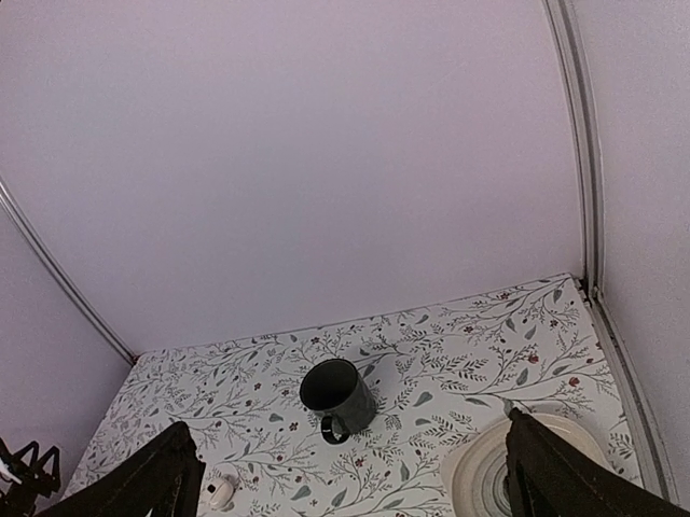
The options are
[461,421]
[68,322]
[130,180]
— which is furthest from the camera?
[68,322]

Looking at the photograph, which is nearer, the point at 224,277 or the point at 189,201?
the point at 189,201

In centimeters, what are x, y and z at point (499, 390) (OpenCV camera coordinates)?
(21.5, 18.8, 46.1)

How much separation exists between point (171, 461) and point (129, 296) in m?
0.882

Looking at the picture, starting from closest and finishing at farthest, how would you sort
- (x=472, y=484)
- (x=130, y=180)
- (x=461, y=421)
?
(x=472, y=484), (x=461, y=421), (x=130, y=180)

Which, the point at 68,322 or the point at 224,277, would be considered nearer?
the point at 224,277

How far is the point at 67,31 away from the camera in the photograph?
1.436 ft

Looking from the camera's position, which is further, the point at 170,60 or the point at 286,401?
the point at 286,401

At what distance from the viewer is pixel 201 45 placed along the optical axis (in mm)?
448

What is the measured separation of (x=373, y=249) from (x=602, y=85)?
16.74 inches

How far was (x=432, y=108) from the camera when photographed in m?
0.458

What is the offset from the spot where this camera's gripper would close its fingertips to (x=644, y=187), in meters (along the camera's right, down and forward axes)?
(0.323, -0.126, 0.210)

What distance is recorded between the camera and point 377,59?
0.431 m

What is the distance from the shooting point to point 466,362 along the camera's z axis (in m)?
0.527

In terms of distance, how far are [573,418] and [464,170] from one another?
37.3cm

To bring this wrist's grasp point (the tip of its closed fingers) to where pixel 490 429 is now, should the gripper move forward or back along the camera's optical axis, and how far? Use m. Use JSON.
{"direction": "forward", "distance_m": 0.305}

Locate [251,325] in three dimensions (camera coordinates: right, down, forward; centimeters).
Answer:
(-20.8, 15.4, 78.2)

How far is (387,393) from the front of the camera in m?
0.542

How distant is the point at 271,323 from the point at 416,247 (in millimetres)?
362

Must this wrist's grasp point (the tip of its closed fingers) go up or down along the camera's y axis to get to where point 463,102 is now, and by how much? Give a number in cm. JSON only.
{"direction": "up", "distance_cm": 25.7}

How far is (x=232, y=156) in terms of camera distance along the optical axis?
550 millimetres

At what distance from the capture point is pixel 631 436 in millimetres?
312

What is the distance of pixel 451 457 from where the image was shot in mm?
413

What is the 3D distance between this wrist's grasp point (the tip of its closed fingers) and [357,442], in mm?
453

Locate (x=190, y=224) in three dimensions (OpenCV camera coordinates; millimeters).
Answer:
(-291, -58, 644)

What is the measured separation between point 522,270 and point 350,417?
37.3cm

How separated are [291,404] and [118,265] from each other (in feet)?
1.716
